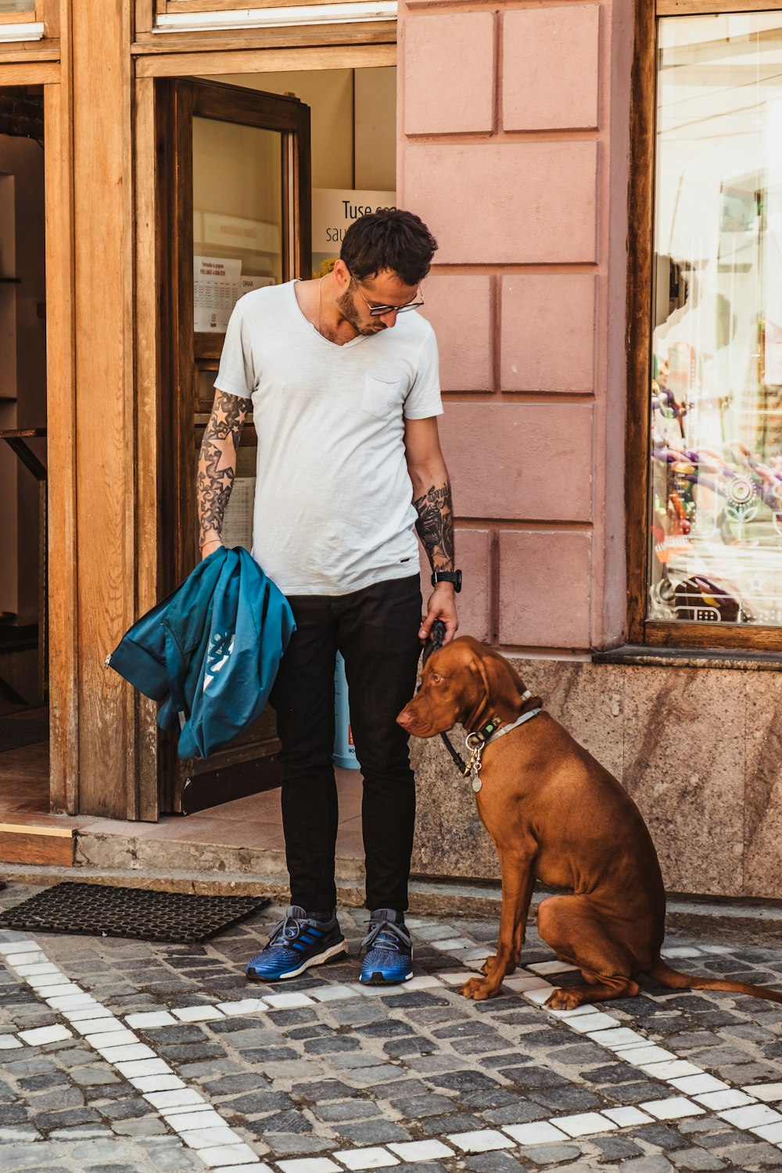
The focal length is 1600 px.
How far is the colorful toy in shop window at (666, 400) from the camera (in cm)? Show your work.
Edge pixels: (664, 362), (664, 442)
Real span ≈ 28.6 cm
Span in the image = 442 - 362 = 80 px
Depth = focal length * real span / span in the image = 1600 * 28.6 / 80 = 572.0 cm
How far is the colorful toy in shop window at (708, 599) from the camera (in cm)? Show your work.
Edge pixels: (675, 614), (751, 616)
Real span ≈ 27.4 cm
Span in the image = sqrt((751 - 675)^2 + (616 - 614)^2) = 76 px
Depth = focal length * real span / span in the image = 1600 * 27.4 / 76 = 576.8 cm
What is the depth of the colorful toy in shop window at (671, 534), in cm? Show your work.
Edge pixels: (657, 496), (665, 564)
Real span ≈ 24.7 cm
Span in the image = sqrt((665 - 657)^2 + (564 - 496)^2) = 68 px
Depth = focal length * real span / span in the image = 1600 * 24.7 / 68 = 581.2 cm
